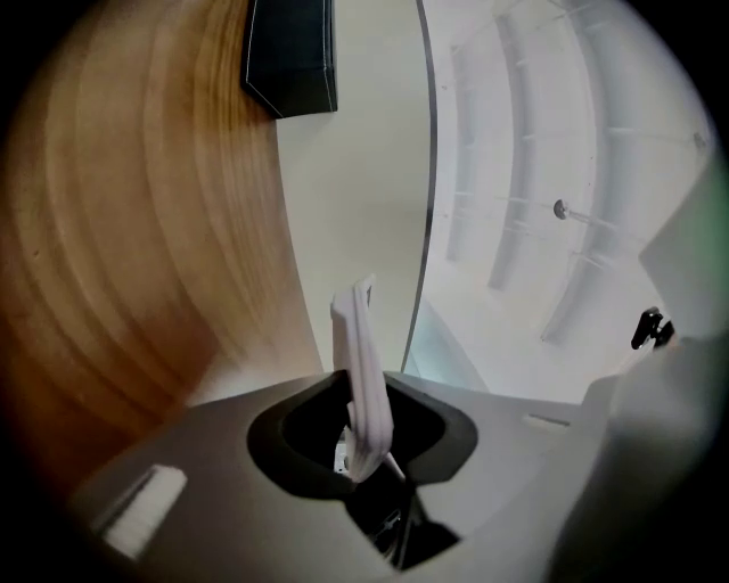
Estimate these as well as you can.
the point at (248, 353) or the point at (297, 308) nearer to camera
point at (248, 353)

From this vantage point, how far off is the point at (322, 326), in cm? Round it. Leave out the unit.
40

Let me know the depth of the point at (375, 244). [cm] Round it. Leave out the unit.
32

